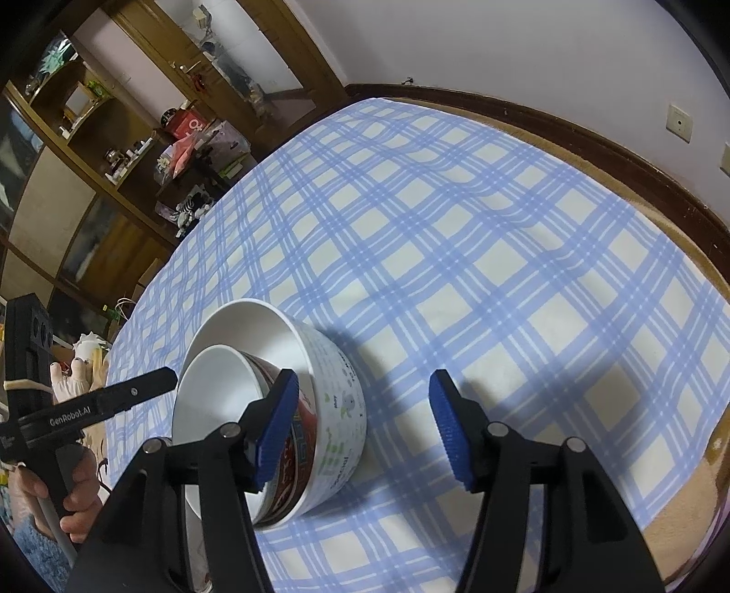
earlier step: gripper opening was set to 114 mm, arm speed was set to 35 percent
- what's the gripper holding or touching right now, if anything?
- its left finger reaches into the bowls and looks to be at the big bowl's rim, but the jaws are open and not gripping anything.
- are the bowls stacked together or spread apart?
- stacked inside each other
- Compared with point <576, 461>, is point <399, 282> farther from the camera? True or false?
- true
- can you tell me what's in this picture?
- a wrist-camera view of a gripper over a table with a blue and white checked cloth, with some bowls stacked inside each other near the left finger and a cluttered room behind.
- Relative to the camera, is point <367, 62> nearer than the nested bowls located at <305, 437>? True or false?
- false
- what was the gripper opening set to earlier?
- 114 mm
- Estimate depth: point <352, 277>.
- Around 223 mm.
